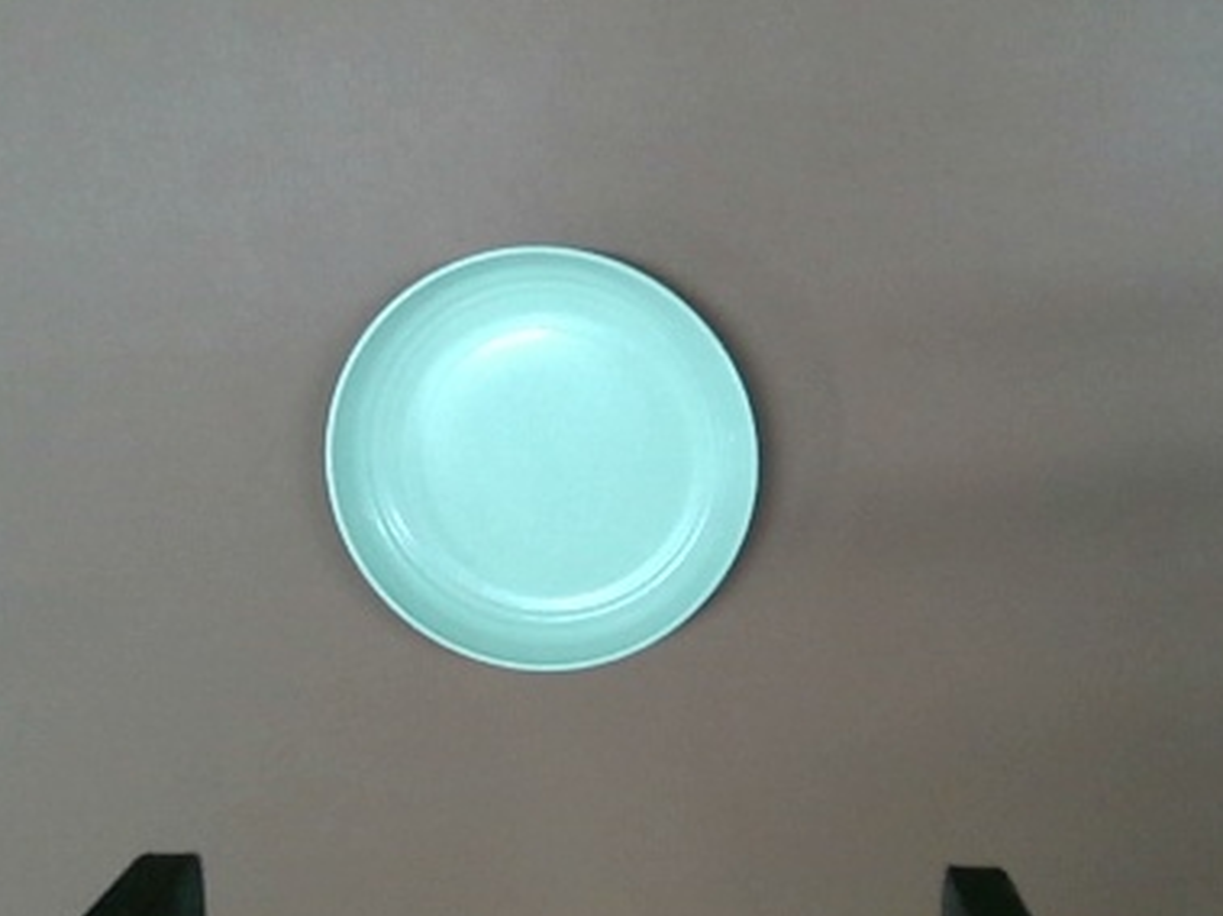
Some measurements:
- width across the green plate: 20.0 cm.
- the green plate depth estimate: 59.8 cm.
